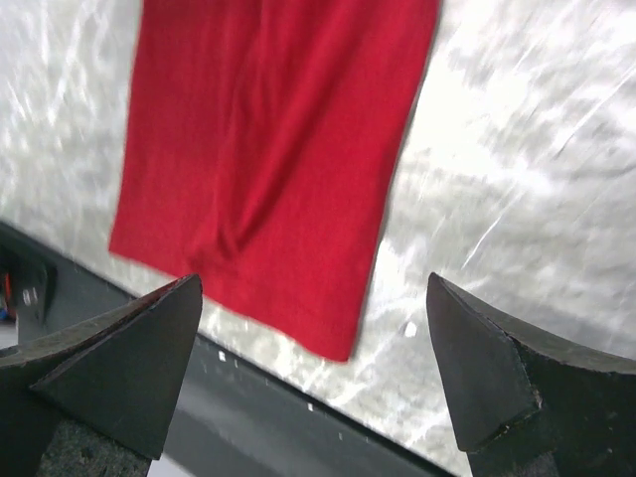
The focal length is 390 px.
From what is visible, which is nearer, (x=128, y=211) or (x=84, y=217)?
(x=128, y=211)

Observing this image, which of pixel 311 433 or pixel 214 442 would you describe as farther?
pixel 214 442

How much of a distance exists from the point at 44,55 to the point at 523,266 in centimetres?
43.5

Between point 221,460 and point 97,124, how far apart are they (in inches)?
11.71

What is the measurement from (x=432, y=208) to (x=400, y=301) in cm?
5.8

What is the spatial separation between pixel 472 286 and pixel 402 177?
7.1cm

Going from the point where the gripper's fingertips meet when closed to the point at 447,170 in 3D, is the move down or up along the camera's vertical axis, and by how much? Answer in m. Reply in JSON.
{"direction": "up", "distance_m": 0.054}

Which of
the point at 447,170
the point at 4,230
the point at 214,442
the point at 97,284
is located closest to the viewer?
the point at 447,170

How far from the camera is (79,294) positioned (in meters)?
0.37

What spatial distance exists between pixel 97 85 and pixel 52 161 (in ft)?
0.32

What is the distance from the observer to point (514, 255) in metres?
0.20

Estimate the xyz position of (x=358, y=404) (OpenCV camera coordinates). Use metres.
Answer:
(0.021, 0.108, 0.250)

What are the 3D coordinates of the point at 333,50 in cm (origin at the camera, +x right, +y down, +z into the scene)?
(0.4, -10.7, 22.4)

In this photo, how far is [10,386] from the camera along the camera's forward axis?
60mm

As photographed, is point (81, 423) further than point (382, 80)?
No

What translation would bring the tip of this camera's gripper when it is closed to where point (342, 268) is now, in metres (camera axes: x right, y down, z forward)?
(0.015, 0.001, 0.090)

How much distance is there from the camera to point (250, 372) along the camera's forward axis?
0.940 feet

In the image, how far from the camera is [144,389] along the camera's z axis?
4.08 inches

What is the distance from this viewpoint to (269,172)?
0.820ft

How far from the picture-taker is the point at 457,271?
0.700ft

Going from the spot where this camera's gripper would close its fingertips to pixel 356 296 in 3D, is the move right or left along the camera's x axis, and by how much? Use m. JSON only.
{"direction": "right", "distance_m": 0.024}

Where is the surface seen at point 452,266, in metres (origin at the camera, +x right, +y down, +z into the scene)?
(0.069, 0.017, 0.214)

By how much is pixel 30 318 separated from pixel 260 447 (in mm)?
292

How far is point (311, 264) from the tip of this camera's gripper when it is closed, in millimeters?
99

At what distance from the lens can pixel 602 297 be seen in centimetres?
18.4

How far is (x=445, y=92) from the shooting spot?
206 mm

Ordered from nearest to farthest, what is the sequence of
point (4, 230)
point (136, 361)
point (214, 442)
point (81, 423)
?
1. point (81, 423)
2. point (136, 361)
3. point (214, 442)
4. point (4, 230)
